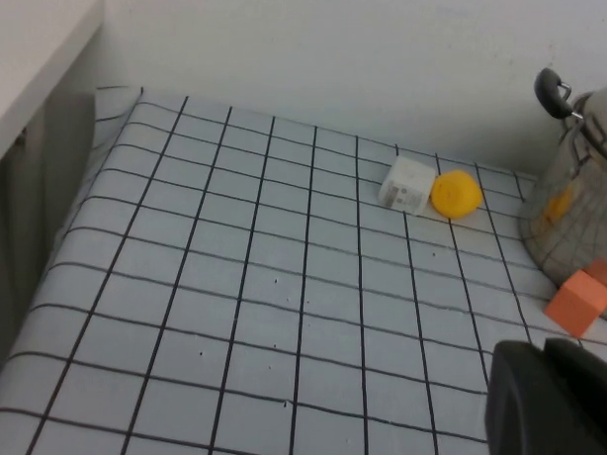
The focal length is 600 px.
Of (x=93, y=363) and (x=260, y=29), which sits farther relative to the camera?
(x=260, y=29)

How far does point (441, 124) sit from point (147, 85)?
32.9cm

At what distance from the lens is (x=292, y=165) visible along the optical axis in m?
0.596

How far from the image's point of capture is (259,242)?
0.494 m

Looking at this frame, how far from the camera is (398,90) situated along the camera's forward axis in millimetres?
659

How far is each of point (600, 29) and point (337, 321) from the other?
0.430m

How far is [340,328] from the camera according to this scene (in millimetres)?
439

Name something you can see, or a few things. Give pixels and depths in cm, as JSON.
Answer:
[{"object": "pot", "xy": [580, 225], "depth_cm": 52.0}]

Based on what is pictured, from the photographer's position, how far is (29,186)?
25.64 inches

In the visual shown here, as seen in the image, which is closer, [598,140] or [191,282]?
[191,282]

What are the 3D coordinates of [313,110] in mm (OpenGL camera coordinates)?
(12, 132, -671)

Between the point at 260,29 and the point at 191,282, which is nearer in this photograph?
the point at 191,282

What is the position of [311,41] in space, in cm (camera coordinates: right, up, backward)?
(0.9, 19.4, -62.3)

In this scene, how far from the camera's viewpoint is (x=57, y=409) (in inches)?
13.30

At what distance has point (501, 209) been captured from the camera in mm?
633

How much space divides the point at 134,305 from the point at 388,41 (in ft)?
1.266

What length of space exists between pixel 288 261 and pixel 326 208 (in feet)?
0.297

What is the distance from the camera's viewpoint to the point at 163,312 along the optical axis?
0.411 metres
